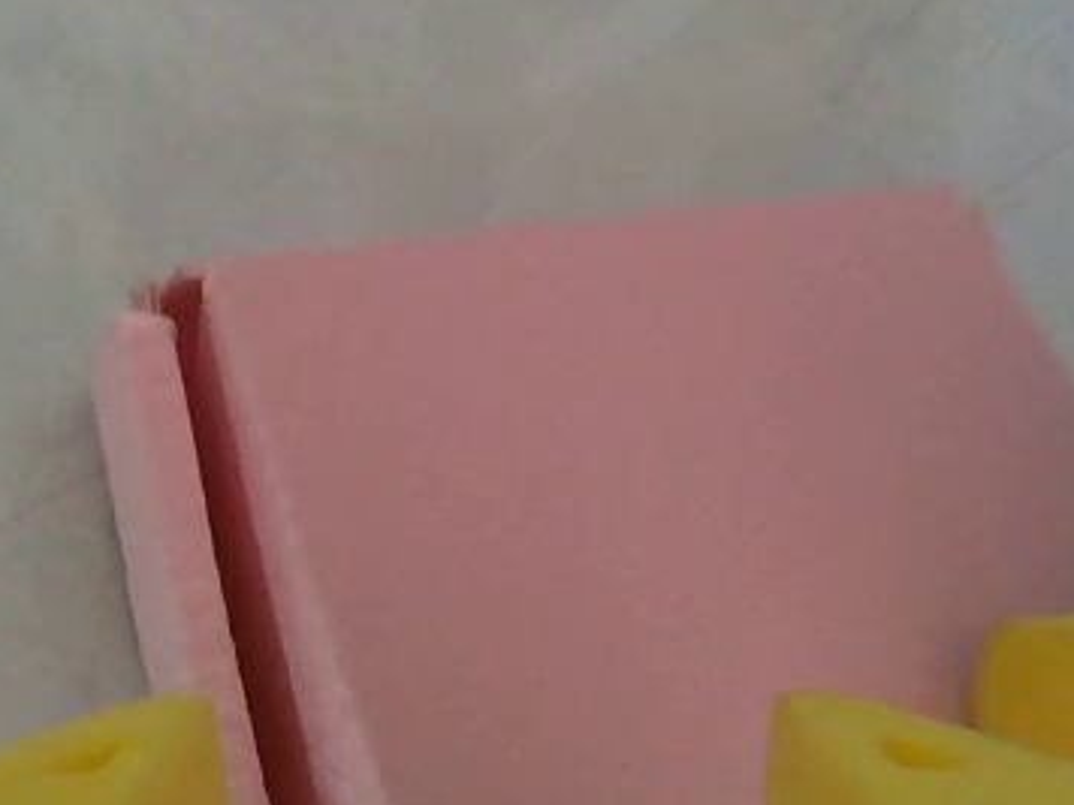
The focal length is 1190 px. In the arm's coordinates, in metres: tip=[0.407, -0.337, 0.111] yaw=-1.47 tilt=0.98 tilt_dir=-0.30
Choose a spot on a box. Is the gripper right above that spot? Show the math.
Box: at (653, 547)
Spot straight below the gripper: (306, 776)
Gap right in the picture ≈ 0.042 m
Gap up in the picture ≈ 0.027 m
Picture right, in the arm's axes = (cos(yaw), sin(yaw)) = (cos(-1.47), sin(-1.47)) = (0.101, -0.995)
Picture up, in the arm's axes = (-sin(yaw), cos(yaw)) = (0.995, 0.101)
Move = gap right * picture right + gap up * picture up = 0.042 * (0.101, -0.995) + 0.027 * (0.995, 0.101) = (0.031, -0.039) m
New position = tip + move = (0.407, -0.337) + (0.031, -0.039) = (0.438, -0.376) m
Length of the move = sqrt(0.031^2 + (-0.039)^2) = 0.050 m
Lined up (within 0.02 m)? 0.050 >= 0.02, so no
